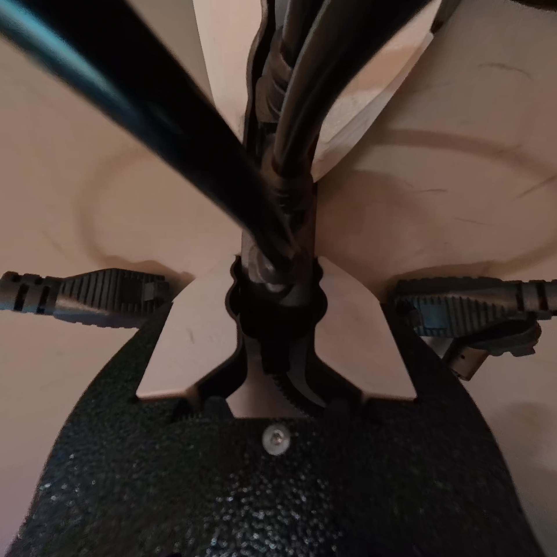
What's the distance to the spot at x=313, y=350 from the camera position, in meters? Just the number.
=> 0.073
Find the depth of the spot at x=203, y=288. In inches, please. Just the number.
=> 3.9
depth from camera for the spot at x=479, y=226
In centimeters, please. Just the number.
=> 14.4
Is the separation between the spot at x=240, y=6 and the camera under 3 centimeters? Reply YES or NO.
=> NO
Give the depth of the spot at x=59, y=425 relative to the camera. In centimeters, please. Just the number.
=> 15.2
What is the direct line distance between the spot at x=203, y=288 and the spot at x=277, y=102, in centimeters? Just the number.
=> 7.1
